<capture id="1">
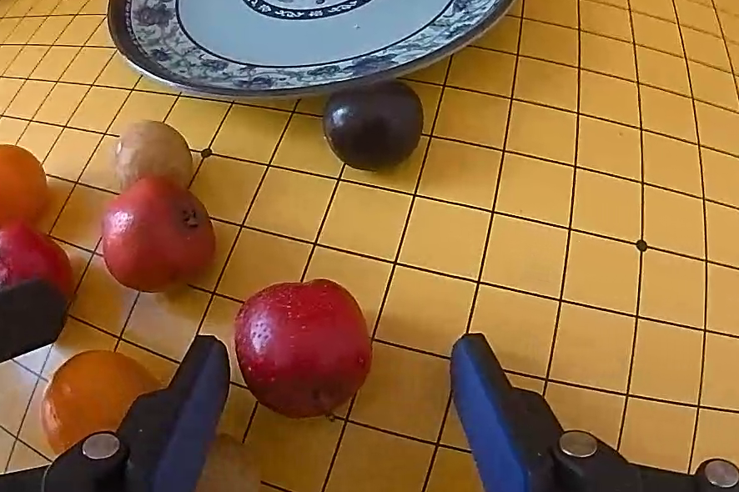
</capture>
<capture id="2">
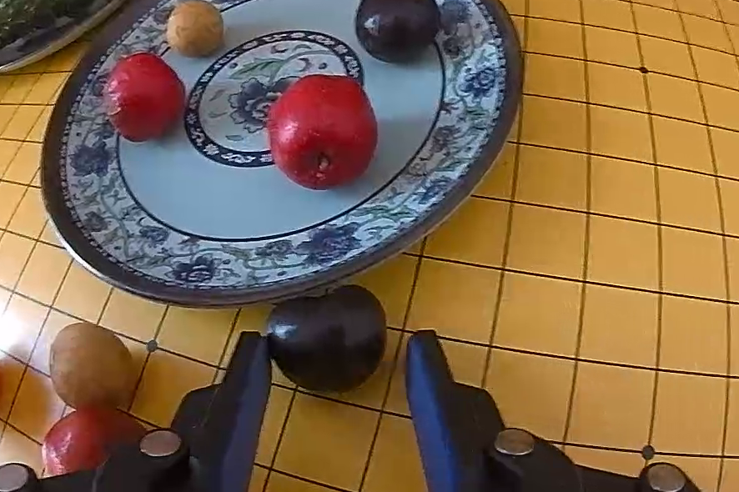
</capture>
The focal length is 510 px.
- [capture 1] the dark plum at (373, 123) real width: 29 mm
